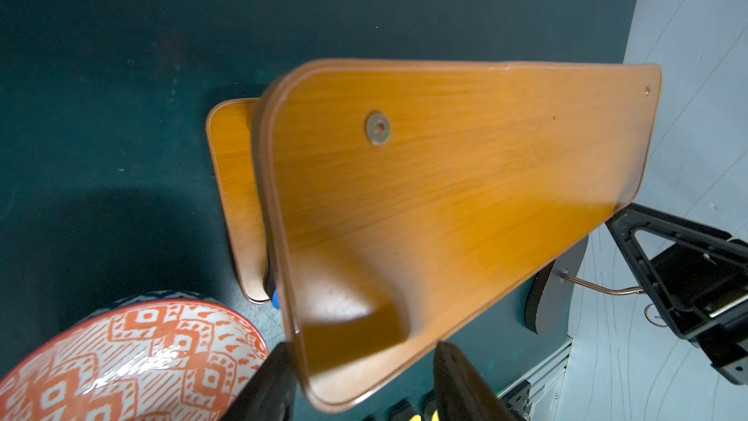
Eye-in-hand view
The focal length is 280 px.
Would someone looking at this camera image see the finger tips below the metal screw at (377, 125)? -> yes
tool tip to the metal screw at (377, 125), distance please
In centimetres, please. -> 7.3 cm
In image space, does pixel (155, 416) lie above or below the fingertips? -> below
